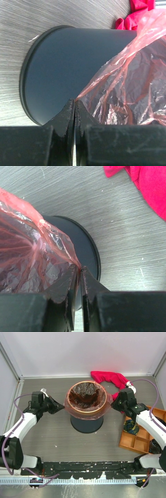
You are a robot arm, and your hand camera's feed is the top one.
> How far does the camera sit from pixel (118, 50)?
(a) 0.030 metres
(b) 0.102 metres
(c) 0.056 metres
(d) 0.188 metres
d
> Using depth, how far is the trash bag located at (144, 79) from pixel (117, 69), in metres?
0.027 metres.
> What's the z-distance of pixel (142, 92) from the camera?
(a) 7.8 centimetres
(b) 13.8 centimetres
b
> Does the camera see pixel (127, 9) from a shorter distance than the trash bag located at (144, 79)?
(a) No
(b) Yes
a
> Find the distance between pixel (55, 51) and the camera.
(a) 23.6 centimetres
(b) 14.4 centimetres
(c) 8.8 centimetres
a
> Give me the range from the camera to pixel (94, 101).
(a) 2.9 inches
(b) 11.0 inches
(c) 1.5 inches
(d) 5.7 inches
d
